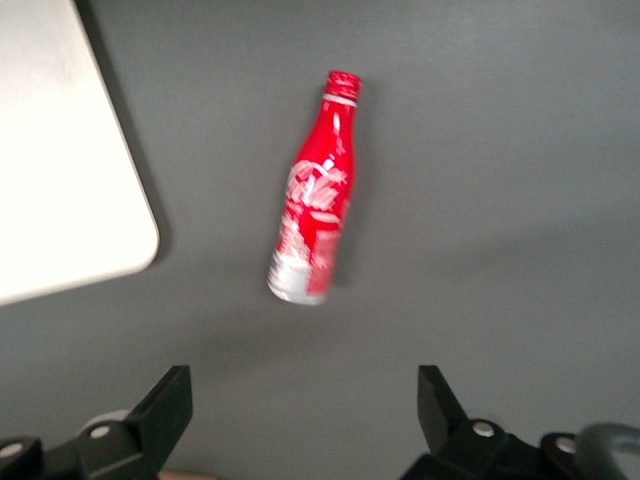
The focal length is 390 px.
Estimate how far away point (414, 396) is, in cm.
40.0
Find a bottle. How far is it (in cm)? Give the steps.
Location: (323, 169)
Edges: (293, 301), (345, 72)
Span in pixels = √((345 − 293)² + (301 − 72)²) = 235 px
True span ≈ 18.6 cm
Depth = focal length × true span / span in pixels = 390 × 18.6 / 235 = 30.9 cm
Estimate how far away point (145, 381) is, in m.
0.399
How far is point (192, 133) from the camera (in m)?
0.336
